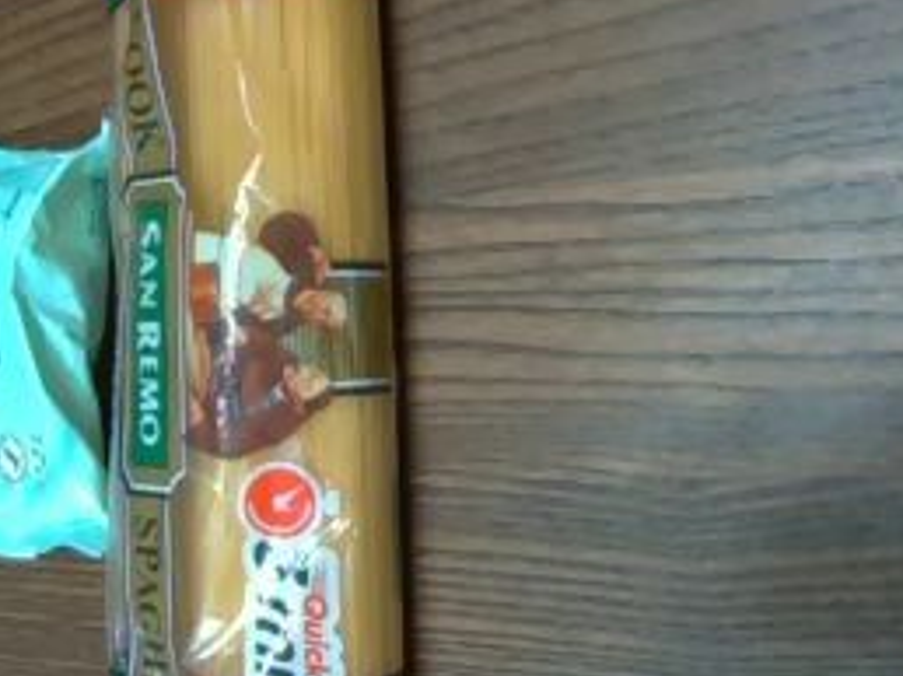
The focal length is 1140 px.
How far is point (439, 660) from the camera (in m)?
0.300
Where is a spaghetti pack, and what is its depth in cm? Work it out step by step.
Position in the image: (253, 422)
Endpoints: (121, 349), (390, 340)
Size in pixels = sqrt((390 - 121)^2 + (349 - 340)^2) = 269 px
Real size ≈ 6.9 cm
Depth = focal length * real size / size in pixels = 1140 * 6.9 / 269 = 29.2 cm
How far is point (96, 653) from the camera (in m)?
0.346
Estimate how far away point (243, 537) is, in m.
0.279
